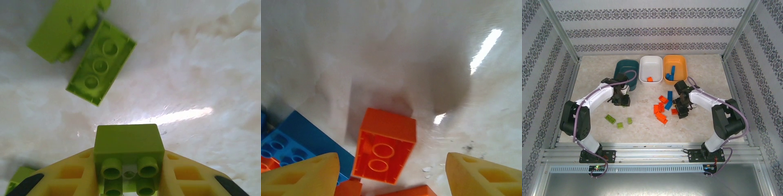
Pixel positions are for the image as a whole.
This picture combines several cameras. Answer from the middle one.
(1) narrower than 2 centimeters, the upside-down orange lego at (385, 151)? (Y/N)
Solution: N
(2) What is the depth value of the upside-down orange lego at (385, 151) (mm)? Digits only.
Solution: 98
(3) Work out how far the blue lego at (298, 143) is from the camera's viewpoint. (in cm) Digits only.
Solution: 10.5
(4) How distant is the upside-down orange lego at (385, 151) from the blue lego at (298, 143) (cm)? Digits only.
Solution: 5.8
